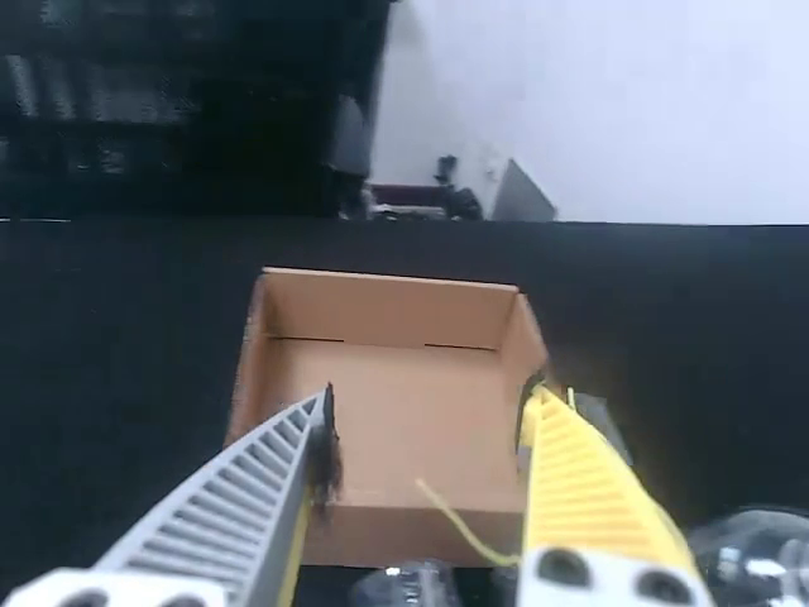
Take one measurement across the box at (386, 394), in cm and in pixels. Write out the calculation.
Actual span ≈ 15.9 cm
Edge pixels: (373, 565), (395, 278)
Span in pixels = √((395 − 373)² + (565 − 278)²) = 288 px
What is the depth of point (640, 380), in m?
0.39
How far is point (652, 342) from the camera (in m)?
0.42
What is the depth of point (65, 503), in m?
0.26
